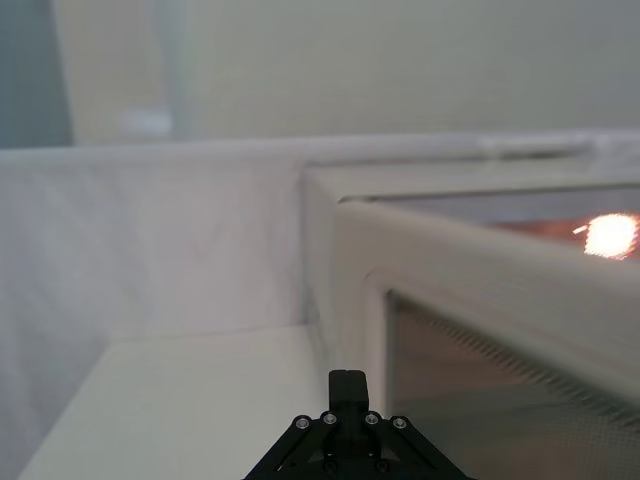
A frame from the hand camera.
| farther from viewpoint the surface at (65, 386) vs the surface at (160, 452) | surface at (65, 386) |
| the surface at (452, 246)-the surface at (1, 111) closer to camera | surface at (452, 246) |
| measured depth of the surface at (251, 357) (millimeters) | 566 |
